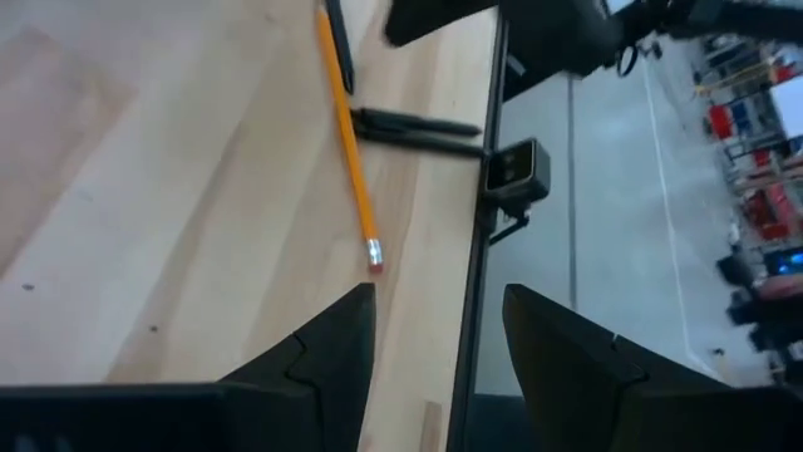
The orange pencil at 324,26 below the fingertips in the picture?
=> no
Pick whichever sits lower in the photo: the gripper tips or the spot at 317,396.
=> the spot at 317,396
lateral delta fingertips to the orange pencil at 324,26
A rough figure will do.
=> left 7 centimetres
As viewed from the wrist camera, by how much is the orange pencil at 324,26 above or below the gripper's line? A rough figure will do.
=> up 9 centimetres
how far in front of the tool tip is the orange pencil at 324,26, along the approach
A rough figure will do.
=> roughly 21 centimetres
